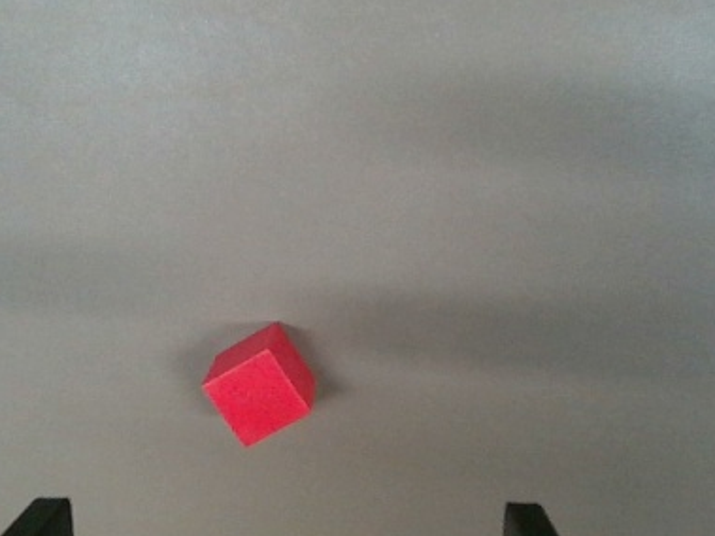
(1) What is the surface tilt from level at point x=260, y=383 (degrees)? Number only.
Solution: 2
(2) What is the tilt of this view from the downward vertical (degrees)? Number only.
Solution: 14
